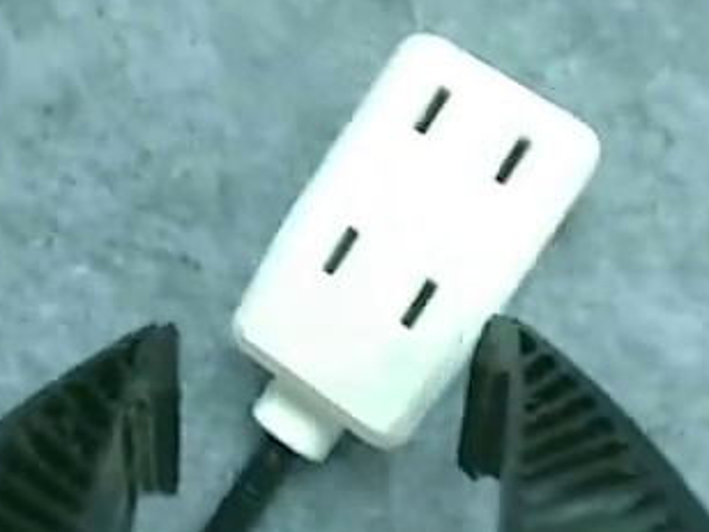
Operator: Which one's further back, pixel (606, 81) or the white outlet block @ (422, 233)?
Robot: pixel (606, 81)
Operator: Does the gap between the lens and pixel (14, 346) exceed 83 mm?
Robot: Yes
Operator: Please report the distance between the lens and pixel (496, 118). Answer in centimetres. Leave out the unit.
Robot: 13.3
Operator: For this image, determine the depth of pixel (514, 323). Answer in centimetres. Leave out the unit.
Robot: 12.9
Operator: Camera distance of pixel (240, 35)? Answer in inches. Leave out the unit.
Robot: 6.3
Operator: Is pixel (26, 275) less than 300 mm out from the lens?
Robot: Yes
